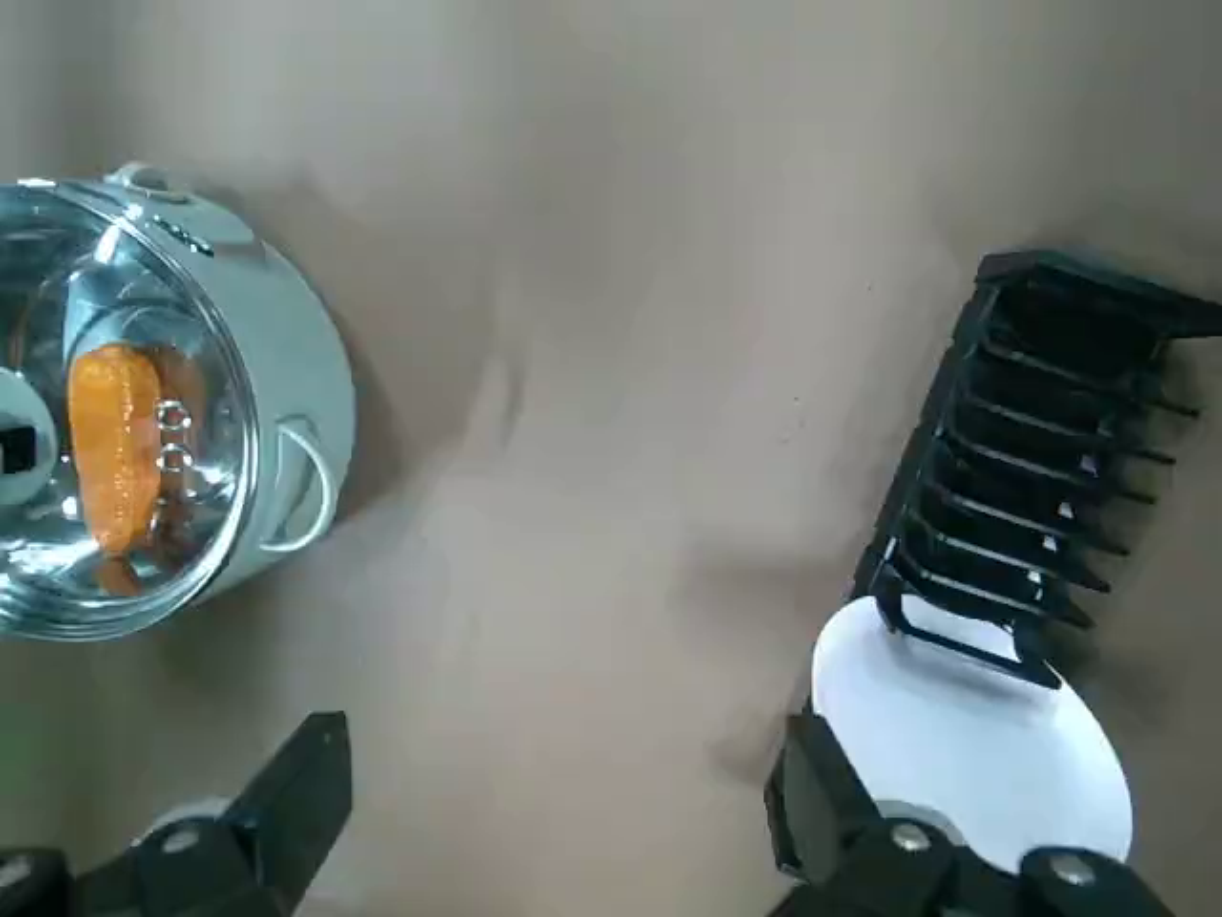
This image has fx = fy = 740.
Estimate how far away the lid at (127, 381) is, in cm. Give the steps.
True size ≈ 22.5 cm
Endpoints: (127, 211), (127, 631)
Size in pixels = 631 - 211 = 420 px
Distance from the camera = focal length · true size / size in pixels = 740 · 22.5 / 420 = 39.6 cm
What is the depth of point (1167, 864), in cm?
52.3
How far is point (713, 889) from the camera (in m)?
0.562
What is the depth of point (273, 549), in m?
0.404
